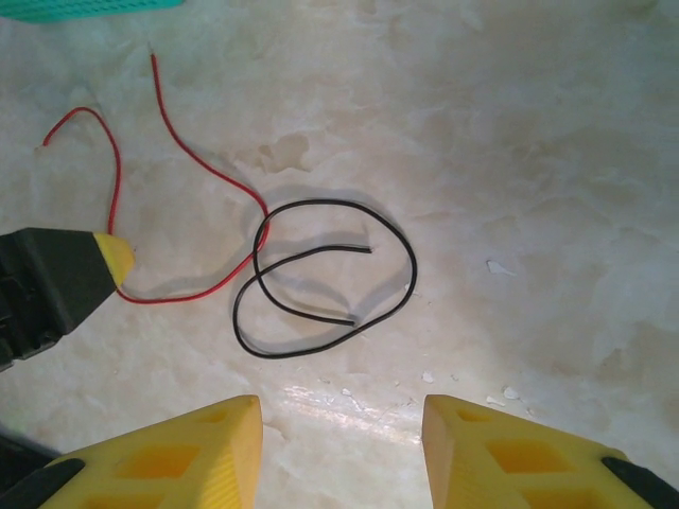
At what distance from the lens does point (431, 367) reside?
0.834 ft

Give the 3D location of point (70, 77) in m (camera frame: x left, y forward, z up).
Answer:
(0.246, 0.377, 0.165)

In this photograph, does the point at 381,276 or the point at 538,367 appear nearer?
the point at 538,367

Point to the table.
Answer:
(552, 138)

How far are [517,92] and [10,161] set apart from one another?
1.513 ft

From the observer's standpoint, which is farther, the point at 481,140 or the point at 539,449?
the point at 481,140

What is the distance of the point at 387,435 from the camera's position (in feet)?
0.865

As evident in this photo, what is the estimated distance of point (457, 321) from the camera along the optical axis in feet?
0.816

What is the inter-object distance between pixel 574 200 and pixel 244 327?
228 millimetres

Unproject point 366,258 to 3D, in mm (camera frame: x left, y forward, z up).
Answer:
(-17, 270, 1)

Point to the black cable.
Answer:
(323, 202)

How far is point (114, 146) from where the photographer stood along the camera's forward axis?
352mm

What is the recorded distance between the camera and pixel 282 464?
29.2cm

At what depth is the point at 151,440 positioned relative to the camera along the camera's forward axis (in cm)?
7.0

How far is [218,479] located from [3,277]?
0.683 feet

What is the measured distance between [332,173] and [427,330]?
4.68 inches

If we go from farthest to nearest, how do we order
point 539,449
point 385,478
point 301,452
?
point 301,452 → point 385,478 → point 539,449

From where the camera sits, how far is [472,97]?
0.246 m

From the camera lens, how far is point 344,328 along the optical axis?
10.85 inches
